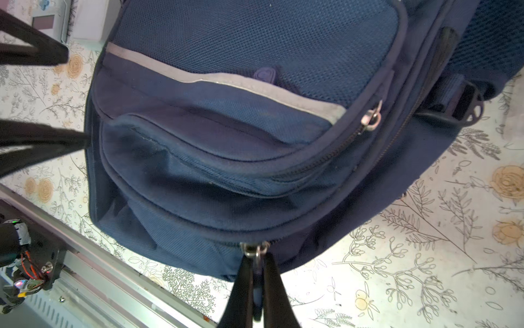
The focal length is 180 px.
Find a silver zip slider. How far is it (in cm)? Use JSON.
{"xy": [370, 121], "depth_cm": 7.7}
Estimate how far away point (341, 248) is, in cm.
18.6
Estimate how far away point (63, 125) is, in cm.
30.9
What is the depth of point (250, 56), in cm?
9.6
